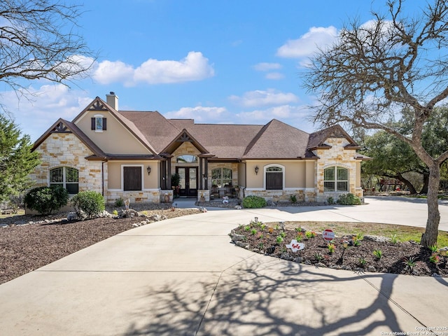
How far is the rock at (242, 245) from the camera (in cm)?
783.4
